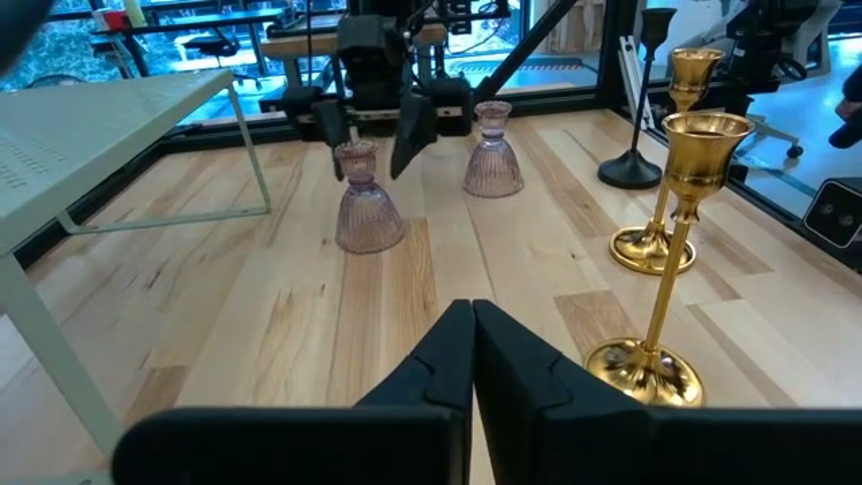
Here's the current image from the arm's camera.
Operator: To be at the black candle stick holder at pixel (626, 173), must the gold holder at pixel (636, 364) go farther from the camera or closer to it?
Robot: Farther.
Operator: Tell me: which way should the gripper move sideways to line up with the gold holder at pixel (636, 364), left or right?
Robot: Right.
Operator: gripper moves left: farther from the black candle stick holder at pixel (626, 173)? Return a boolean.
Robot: True
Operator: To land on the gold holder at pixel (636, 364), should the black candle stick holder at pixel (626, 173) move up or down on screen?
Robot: Down.
